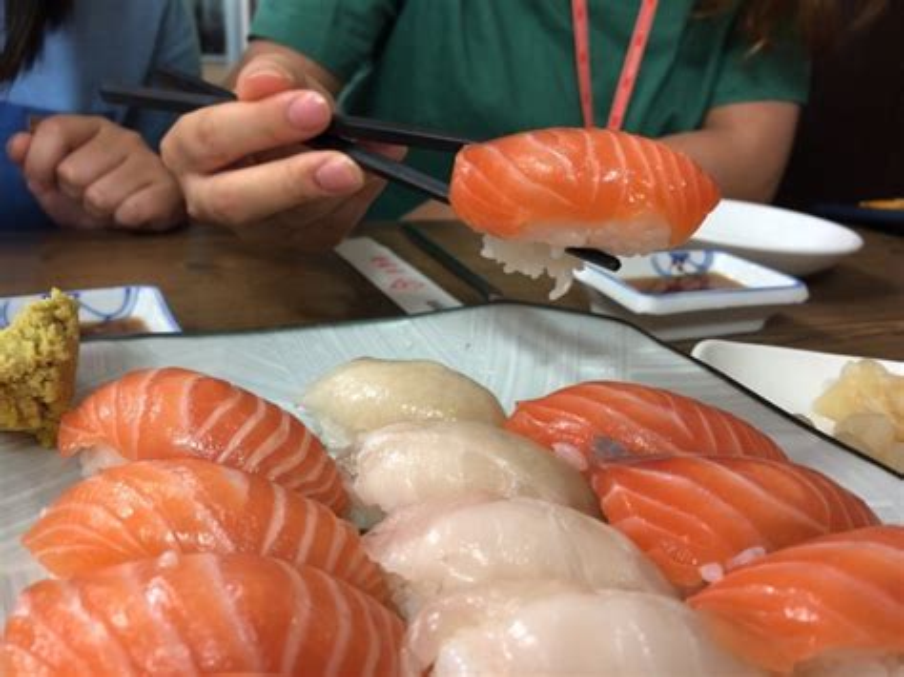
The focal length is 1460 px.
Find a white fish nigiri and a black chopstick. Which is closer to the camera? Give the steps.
White fish nigiri: pixel (502, 550), depth ≈ 34.4 cm
Black chopstick: pixel (330, 138), depth ≈ 49.1 cm
Compare the depths: 34.4 < 49.1
Answer: white fish nigiri
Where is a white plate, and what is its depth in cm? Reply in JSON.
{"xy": [691, 304], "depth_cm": 51.2}
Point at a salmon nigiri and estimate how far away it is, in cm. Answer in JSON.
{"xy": [195, 521], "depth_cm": 33.6}
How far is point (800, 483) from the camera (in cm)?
36.7
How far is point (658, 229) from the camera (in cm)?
38.8
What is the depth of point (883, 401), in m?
0.440
